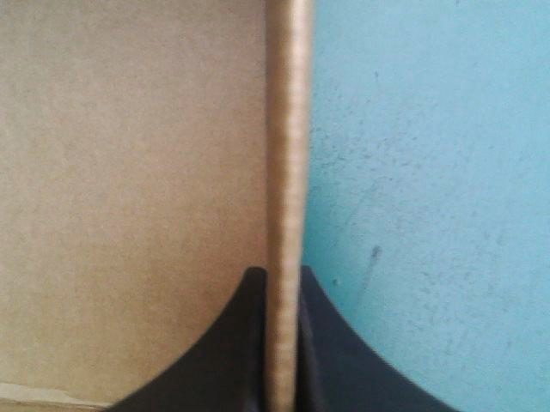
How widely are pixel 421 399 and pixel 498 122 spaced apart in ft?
1.052

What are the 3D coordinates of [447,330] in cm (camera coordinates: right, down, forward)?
(12.7, 10.7, 31.4)

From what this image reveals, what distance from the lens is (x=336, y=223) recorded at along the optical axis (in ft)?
1.110

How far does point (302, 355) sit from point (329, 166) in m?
0.272

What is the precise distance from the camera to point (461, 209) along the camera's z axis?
0.327 metres

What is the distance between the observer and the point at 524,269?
0.315 metres

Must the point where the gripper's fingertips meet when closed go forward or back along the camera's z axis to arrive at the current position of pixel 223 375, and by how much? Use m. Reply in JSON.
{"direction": "back", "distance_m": 0.053}

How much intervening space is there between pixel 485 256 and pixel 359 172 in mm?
111

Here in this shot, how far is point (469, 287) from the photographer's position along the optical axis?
1.041ft

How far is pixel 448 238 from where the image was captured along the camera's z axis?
325mm

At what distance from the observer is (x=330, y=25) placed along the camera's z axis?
365 mm

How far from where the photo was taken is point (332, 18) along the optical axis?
0.365 metres

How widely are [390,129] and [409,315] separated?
14.5cm

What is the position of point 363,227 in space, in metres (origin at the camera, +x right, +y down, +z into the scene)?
(0.070, 0.033, 0.335)

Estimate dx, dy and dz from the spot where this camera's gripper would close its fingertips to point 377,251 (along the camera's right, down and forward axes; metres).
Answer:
(0.079, 0.019, 0.208)

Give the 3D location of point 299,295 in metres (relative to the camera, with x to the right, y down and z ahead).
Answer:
(0.006, 0.026, 0.099)

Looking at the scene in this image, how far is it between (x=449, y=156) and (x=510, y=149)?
0.145 feet

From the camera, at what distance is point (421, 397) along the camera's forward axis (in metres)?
0.064

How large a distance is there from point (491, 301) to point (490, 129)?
131 millimetres

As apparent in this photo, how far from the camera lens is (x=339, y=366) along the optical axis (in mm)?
73

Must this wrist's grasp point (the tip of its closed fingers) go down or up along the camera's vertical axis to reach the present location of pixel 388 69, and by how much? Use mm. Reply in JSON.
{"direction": "up", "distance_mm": 129}

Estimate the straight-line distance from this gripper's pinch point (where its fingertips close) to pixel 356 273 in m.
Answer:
0.220
